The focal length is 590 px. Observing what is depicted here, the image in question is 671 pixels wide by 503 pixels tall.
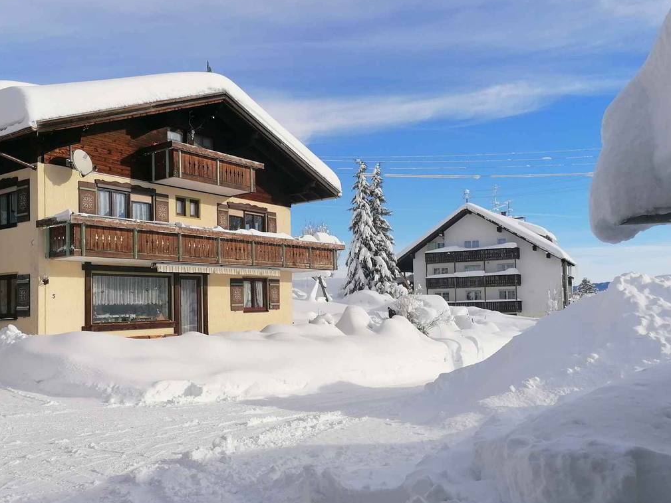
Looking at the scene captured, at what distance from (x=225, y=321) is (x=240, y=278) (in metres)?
1.85

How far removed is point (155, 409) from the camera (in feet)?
37.3

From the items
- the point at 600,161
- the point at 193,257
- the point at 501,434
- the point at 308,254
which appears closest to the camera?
the point at 600,161

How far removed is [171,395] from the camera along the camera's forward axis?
12.7m

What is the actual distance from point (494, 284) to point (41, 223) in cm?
3973

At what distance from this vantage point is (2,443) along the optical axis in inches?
333

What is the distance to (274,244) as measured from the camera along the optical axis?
2305 centimetres

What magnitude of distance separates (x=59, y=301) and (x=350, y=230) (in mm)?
32462

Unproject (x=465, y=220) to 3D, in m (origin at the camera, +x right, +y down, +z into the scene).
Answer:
(11.35, -2.70, 52.43)

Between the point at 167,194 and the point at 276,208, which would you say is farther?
the point at 276,208

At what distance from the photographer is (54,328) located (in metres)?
17.2

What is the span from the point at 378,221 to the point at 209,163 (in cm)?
2877

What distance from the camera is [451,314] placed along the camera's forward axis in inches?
1195

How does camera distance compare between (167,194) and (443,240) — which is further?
(443,240)

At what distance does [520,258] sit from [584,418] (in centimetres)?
4715

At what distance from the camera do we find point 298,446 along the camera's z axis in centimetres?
790

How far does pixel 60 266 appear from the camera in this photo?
57.2ft

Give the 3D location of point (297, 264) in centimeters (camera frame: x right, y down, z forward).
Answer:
(-154, 54, 2399)

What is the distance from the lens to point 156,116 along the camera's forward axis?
21369 mm

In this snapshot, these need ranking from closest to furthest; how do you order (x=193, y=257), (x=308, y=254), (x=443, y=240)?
(x=193, y=257)
(x=308, y=254)
(x=443, y=240)

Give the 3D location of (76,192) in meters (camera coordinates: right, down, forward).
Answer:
(-8.05, -1.84, 18.30)

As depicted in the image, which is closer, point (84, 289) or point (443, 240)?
point (84, 289)

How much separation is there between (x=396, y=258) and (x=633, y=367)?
136 feet
